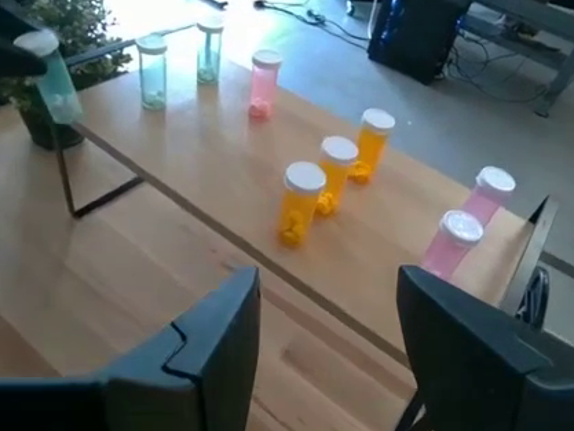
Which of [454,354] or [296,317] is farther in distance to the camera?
[296,317]

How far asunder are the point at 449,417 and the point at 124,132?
14.32 inches

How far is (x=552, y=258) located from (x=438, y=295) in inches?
80.06

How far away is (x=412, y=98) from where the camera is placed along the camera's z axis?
8.325ft

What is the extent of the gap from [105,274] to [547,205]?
42.3 centimetres

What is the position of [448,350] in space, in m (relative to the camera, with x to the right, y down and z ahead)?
(0.029, 0.024, 0.080)

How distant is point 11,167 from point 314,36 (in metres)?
2.654

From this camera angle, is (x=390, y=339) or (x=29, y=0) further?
(x=29, y=0)

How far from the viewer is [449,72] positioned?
2867 millimetres

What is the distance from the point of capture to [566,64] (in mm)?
2534

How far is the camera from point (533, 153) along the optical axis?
234.7cm

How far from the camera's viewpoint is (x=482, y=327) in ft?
0.239

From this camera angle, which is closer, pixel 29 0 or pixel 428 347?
pixel 428 347

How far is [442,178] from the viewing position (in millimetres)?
416

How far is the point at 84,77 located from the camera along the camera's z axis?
0.459m

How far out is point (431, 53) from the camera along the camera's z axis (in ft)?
8.491

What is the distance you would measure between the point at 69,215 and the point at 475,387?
51.1 centimetres

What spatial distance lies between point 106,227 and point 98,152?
0.445ft

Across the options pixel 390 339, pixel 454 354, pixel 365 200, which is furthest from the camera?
pixel 365 200

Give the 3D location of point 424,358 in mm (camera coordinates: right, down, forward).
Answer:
(28, 29, 91)

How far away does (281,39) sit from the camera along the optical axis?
9.138 ft

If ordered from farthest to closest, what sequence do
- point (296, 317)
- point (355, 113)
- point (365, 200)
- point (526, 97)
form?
point (526, 97) → point (355, 113) → point (296, 317) → point (365, 200)

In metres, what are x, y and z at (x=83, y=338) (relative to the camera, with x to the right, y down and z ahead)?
(-0.184, 0.111, 0.406)
